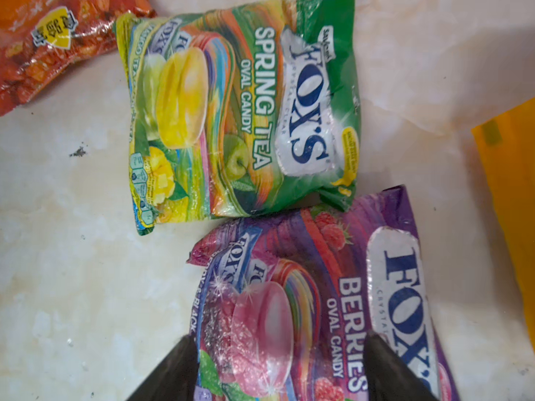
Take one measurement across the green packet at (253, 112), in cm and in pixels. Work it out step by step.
Actual size ≈ 13.2 cm
Opposite edges: (131, 124), (358, 102)
Size in the image = √((358 - 131)² + (124 - 102)²) = 228 px
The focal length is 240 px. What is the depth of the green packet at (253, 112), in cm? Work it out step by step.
Depth = focal length × actual size / size in the image = 240 × 13.2 / 228 = 13.9 cm
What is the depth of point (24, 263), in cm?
18.0
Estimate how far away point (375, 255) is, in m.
0.123
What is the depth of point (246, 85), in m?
0.128
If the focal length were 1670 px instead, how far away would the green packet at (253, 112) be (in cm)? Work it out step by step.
Depth = focal length × actual size / size in the image = 1670 × 13.2 / 228 = 96.7 cm
